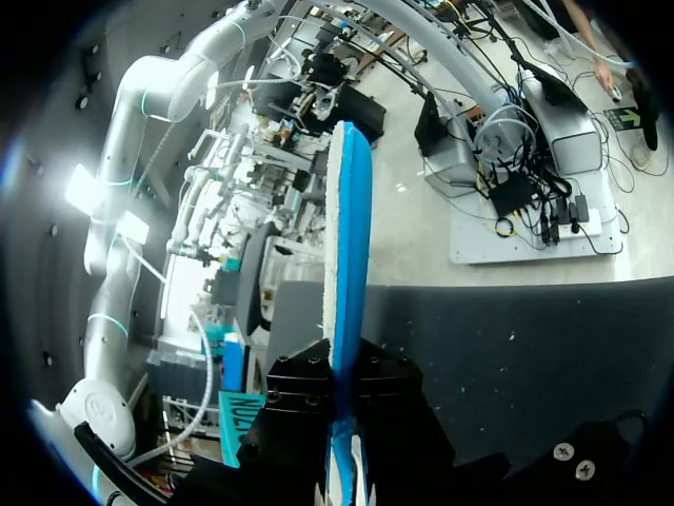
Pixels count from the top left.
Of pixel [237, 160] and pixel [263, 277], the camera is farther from pixel [237, 160].
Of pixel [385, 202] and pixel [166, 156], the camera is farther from pixel [166, 156].
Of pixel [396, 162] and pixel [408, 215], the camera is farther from pixel [396, 162].
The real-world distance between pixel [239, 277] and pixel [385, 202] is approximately 1.6 metres.
